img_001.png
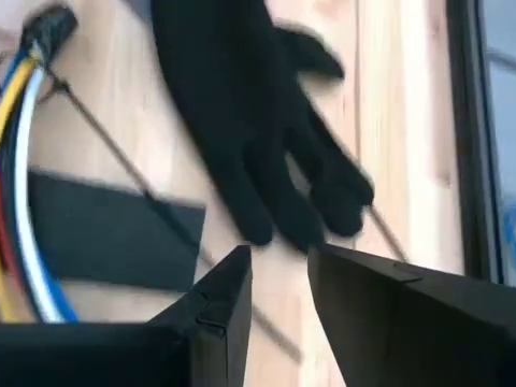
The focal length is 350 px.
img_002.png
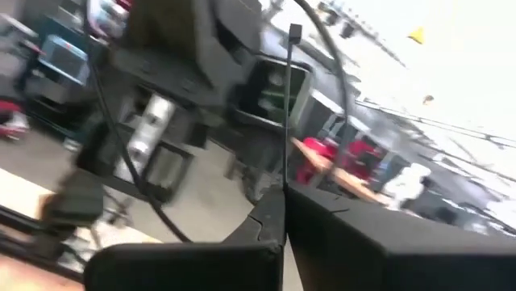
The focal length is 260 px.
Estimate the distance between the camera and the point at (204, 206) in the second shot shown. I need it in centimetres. 260.2
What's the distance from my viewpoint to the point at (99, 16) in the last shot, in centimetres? 196.3
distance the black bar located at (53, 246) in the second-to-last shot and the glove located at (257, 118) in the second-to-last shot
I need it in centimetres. 12.6
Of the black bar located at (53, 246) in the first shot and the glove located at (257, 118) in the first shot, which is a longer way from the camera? glove
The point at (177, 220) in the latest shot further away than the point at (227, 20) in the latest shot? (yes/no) yes
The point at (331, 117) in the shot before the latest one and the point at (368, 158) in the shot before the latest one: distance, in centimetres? 4.0
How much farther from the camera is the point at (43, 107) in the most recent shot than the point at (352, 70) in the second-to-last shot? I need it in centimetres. 187.2
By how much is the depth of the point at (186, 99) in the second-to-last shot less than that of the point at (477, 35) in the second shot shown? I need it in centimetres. 280.8
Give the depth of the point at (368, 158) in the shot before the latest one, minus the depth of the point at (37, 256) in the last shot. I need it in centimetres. -18.8
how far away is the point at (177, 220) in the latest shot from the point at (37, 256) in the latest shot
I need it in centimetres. 181.0
